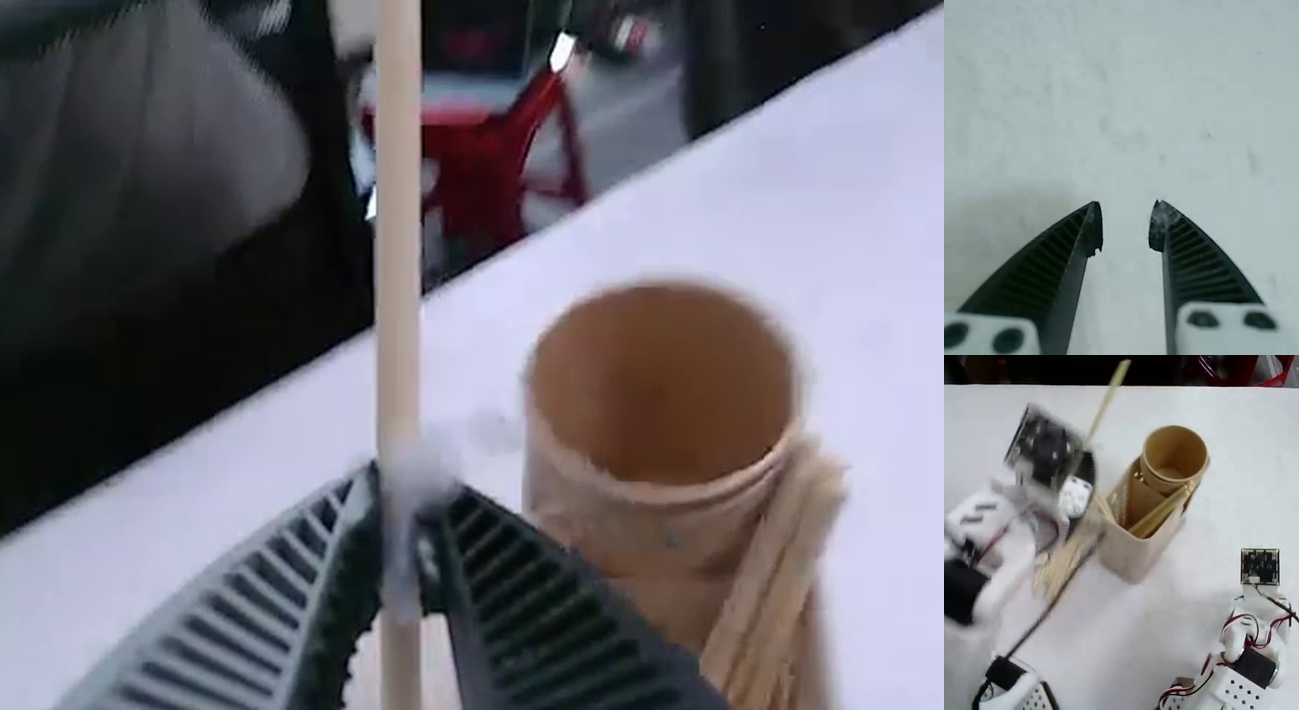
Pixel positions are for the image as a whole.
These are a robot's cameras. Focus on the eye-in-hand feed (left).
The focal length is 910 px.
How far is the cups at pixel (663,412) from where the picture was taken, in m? 0.30 metres from the camera.
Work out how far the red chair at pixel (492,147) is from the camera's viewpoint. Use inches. 48 inches or so.
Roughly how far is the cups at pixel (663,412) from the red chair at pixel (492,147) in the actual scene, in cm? Roughly 97 centimetres in a straight line.
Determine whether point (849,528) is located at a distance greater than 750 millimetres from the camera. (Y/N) N.
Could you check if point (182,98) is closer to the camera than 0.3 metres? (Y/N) N.
